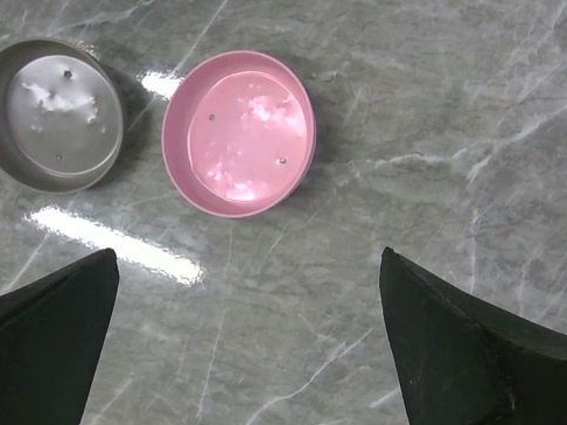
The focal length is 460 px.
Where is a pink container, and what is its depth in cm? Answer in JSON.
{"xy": [238, 127], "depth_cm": 33.1}
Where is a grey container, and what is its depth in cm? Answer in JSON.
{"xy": [47, 104], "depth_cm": 34.9}
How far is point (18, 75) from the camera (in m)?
0.342
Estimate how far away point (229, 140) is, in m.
0.333
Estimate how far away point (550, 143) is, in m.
0.305
